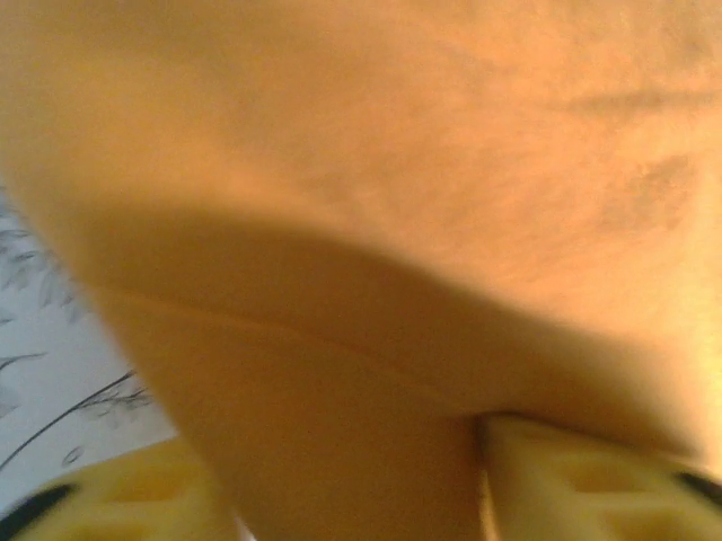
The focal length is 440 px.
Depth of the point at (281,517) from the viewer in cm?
8.0 cm
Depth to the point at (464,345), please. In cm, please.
8.8 cm
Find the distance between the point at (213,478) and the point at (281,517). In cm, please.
2.1 cm
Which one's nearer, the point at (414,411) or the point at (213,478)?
the point at (213,478)
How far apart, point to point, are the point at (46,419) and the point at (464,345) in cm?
9.0 cm
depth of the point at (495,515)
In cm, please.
8.3 cm
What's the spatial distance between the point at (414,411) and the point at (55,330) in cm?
7.8 cm
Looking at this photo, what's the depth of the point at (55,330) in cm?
9.3 cm
